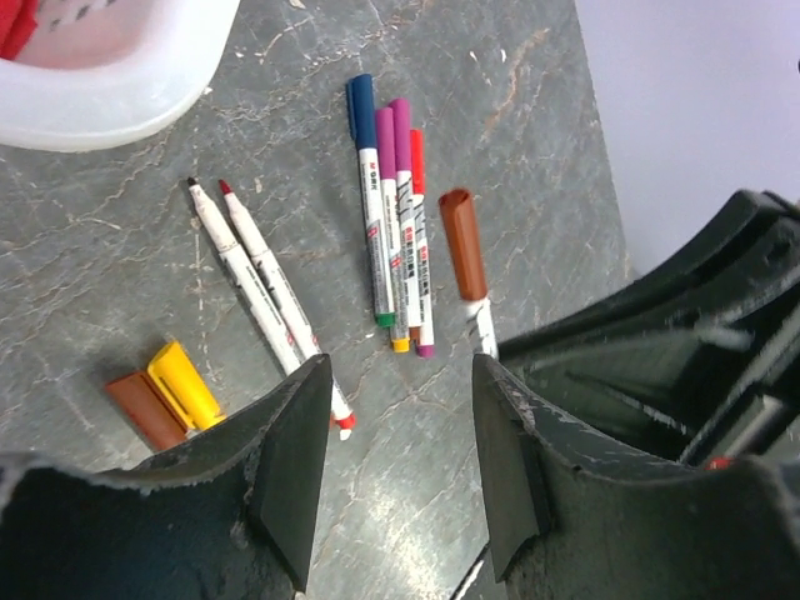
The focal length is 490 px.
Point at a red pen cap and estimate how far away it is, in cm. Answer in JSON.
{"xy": [418, 144], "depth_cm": 29.7}
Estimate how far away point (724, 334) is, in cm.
15.9
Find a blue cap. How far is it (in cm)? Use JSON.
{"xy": [359, 86], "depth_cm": 26.6}
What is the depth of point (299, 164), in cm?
24.5
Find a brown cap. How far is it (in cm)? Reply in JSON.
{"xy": [456, 206], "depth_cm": 16.7}
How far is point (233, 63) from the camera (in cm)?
22.1
